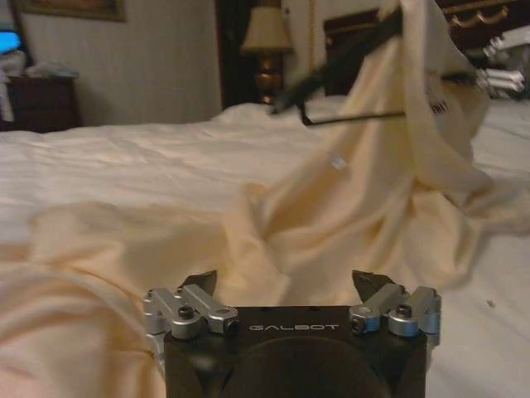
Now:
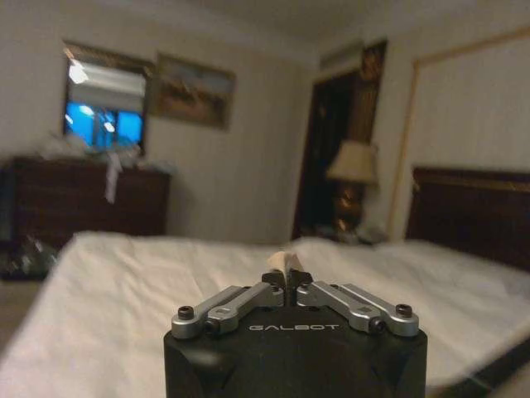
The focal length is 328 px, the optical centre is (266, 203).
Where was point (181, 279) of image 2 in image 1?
[98, 144]
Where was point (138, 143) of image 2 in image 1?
[19, 47]
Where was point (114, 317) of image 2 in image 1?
[26, 170]
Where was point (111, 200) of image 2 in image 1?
[9, 117]
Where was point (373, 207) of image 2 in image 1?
[293, 76]
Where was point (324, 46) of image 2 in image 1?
out of view
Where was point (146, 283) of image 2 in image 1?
[59, 151]
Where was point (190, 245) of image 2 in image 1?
[107, 127]
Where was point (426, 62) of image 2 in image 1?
out of view
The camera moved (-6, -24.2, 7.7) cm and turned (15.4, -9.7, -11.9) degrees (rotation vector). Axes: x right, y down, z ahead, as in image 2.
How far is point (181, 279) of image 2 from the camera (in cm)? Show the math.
In image 1: (98, 144)
Lens distortion: small
Without the rotation = (98, 144) rotated by (-15.4, 9.7, 11.9) degrees = (171, 208)
Disparity in y = 208 - 279 = -71 px
Pixels from centre = 208 - 203 = 5 px
Depth = (focal length * move down - pixels from centre * move ahead) / disparity = (328 * (-24.2) - 5 * 7.7) / (-71) = (-7937.6 - 38.5) / (-71) = -7976.1 / (-71) = 112.3 cm
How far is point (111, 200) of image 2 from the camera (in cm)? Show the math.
In image 1: (9, 117)
Lens distortion: small
Without the rotation = (9, 117) rotated by (-15.4, 9.7, 11.9) degrees = (109, 172)
Disparity in y = 172 - 200 = -28 px
Pixels from centre = 172 - 203 = -31 px
Depth = (focal length * move down - pixels from centre * move ahead) / disparity = (328 * (-24.2) - (-31) * 7.7) / (-28) = (-7937.6 - (-238.7)) / (-28) = -7698.9 / (-28) = 275.0 cm
